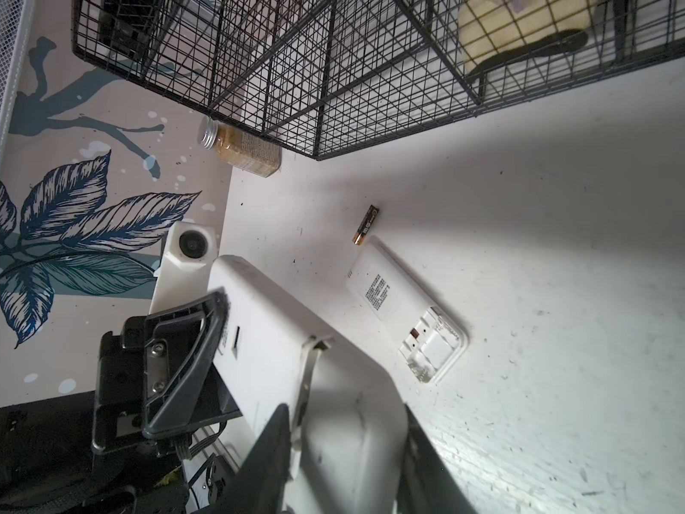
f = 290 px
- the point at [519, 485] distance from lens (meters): 0.191
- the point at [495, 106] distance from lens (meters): 0.228
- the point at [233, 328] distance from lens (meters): 0.140
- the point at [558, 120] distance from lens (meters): 0.199
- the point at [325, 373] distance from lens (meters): 0.088
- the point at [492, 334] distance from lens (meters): 0.213
